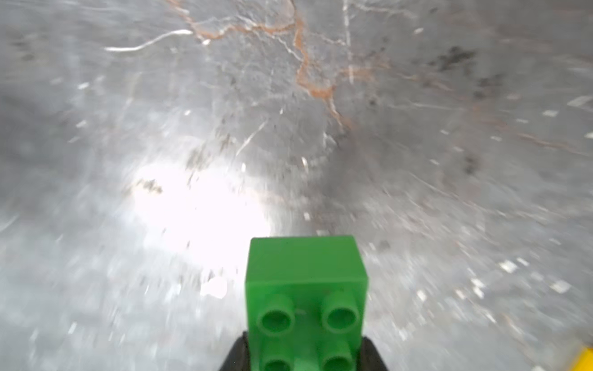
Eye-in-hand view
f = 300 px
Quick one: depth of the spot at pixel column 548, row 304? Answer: I'd estimate 0.169 meters.
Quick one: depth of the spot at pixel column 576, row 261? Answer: I'd estimate 0.159 meters.
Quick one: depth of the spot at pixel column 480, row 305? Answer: I'd estimate 0.167 meters.
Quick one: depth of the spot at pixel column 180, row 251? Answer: I'd estimate 0.148 meters.
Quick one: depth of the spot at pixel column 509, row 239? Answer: I'd estimate 0.153 meters.
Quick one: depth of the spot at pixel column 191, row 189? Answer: I'd estimate 0.137 meters.
